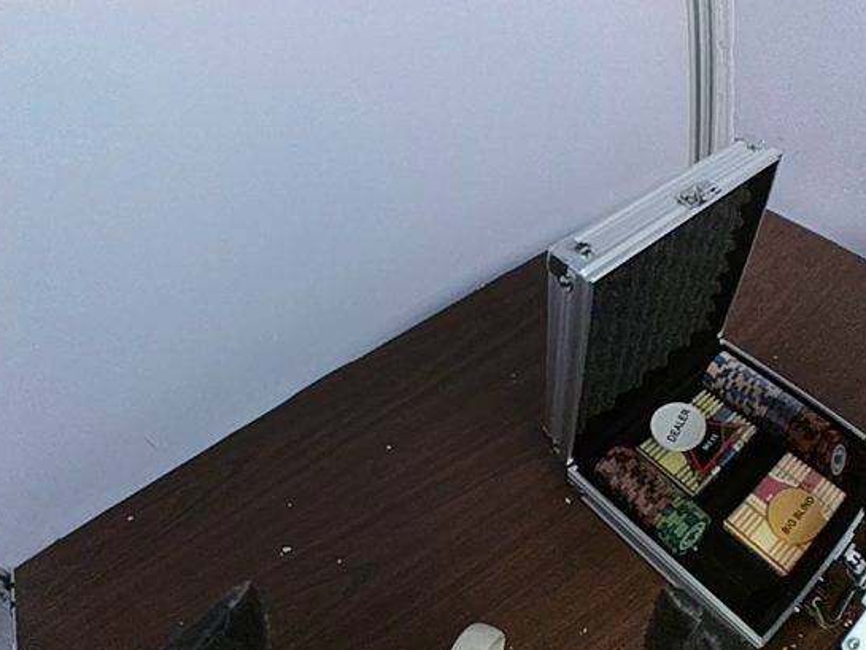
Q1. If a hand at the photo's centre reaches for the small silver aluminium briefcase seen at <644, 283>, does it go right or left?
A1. right

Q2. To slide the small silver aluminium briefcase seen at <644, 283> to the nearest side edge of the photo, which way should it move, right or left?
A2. right

